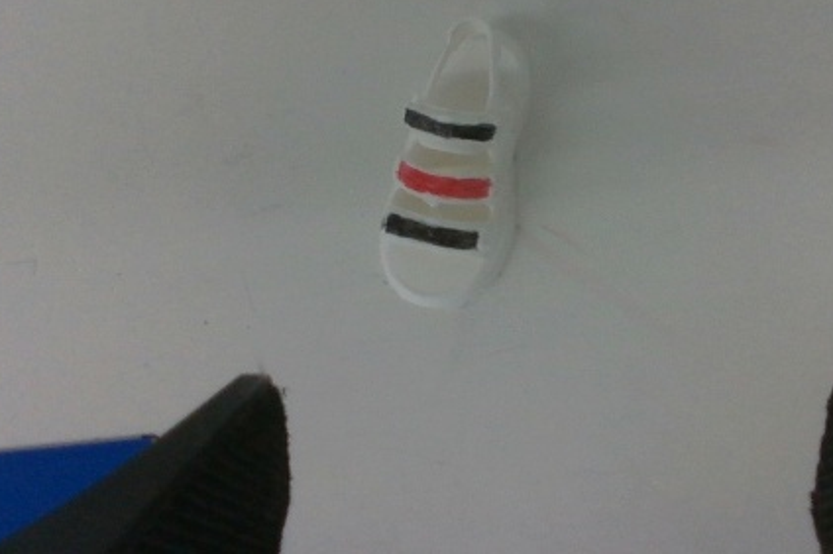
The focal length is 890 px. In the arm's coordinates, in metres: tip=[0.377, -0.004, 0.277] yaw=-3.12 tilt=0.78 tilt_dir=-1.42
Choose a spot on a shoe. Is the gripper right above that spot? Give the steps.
Shoe: at (448, 191)
Where the gripper would land: (603, 550)
Gap right in the picture ≈ -0.055 m
Gap up in the picture ≈ 0.133 m
Picture right, in the arm's axes = (cos(yaw), sin(yaw)) = (cos(-3.12), sin(-3.12)) = (-1.000, -0.022)
Picture up, in the arm's axes = (-sin(yaw), cos(yaw)) = (0.022, -1.000)
Move = gap right · picture right + gap up · picture up = -0.055 · (-1.000, -0.022) + 0.133 · (0.022, -1.000) = (0.058, -0.132) m
New position = tip + move = (0.377, -0.004) + (0.058, -0.132) = (0.435, -0.136) m
Distance to move = √(0.058² + (-0.132)²) = 0.144 m
Lined up (within 0.02 m)? 0.144 ≥ 0.02, so no
